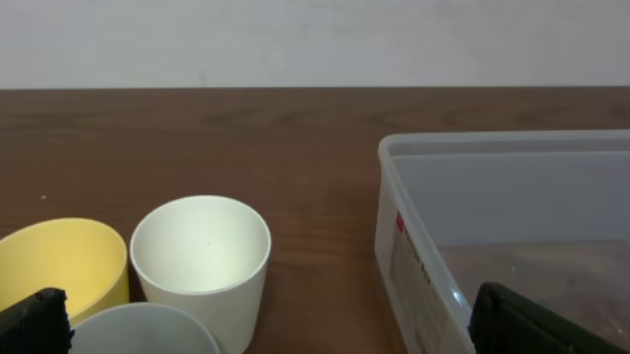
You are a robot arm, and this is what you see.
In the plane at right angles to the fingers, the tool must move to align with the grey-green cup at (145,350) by 56 mm left and 100 mm down.
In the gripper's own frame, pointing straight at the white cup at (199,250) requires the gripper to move down.
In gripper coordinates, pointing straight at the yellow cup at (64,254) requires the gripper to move down.
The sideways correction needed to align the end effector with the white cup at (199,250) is 40 mm left.
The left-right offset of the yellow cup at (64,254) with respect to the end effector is 118 mm left.
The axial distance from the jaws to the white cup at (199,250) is 152 mm.
